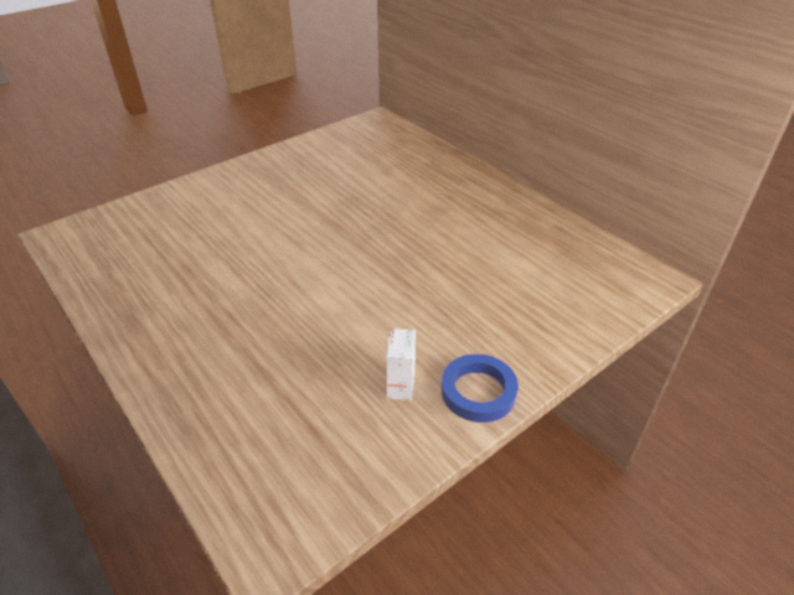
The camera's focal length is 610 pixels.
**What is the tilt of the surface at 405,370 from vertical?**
0°

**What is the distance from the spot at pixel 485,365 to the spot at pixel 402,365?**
149 mm

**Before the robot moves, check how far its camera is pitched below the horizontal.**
42°

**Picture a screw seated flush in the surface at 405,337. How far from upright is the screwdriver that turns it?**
0°

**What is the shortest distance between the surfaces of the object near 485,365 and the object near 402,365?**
42 mm

